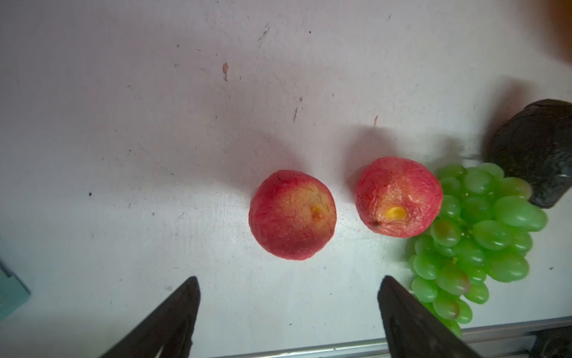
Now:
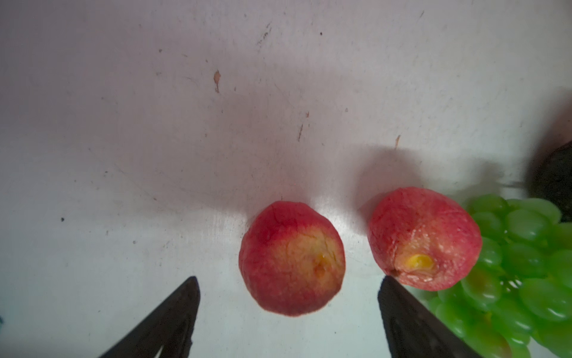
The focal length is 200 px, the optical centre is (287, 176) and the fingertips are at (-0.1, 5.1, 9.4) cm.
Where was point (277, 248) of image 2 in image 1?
[282, 199]
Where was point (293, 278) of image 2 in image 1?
[295, 220]
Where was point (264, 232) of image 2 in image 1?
[270, 190]
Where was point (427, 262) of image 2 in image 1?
[401, 213]
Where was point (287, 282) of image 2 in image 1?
[291, 224]
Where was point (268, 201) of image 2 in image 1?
[270, 173]
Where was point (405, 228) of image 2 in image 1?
[382, 184]
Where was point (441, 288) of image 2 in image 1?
[414, 234]
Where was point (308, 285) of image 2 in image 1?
[308, 226]
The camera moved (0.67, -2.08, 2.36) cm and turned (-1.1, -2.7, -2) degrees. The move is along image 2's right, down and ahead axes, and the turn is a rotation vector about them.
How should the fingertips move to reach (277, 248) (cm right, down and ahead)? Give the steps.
Same point in image 1: (282, 199)
Lens distortion: small
Corrected for the turn = (282, 199) rotated by (1.1, 2.7, 2) degrees = (291, 195)
Parallax in y = 195 - 248 = -53 px
Pixels from centre = 195 - 176 = 19 px
Depth = (focal length * move down - pixels from centre * move ahead) / parallax = (200 * (-2.08) - 19 * 2.36) / (-53) = (-416 - 44.84) / (-53) = -460.84 / (-53) = 8.7 cm
Right of the camera: about -0.4 cm
Down from the camera: about 2.9 cm
From the fingertips = (right, down, depth) - fingertips = (-0.4, 2.9, 8.7) - (-0.1, 5.1, 9.4) = (-0.3, -2.2, -0.7) cm
Would the fingertips close on that exact spot? no
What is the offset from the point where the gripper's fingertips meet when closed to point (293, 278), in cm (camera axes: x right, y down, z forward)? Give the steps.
Same point in image 1: (295, 220)
Lens distortion: small
Corrected for the turn = (295, 220) rotated by (1.1, 2.7, 2) degrees = (303, 217)
Parallax in y = 217 - 278 = -61 px
Pixels from centre = 217 - 176 = 41 px
Depth = (focal length * move down - pixels from centre * move ahead) / parallax = (200 * (-2.08) - 41 * 2.36) / (-61) = (-416 - 96.76) / (-61) = -512.76 / (-61) = 8.4 cm
Right of the camera: about 0.2 cm
Down from the camera: about 4.0 cm
From the fingertips = (right, down, depth) - fingertips = (0.2, 4.0, 8.4) - (-0.1, 5.1, 9.4) = (0.3, -1.1, -1.0) cm
Would the fingertips close on that exact spot? maybe
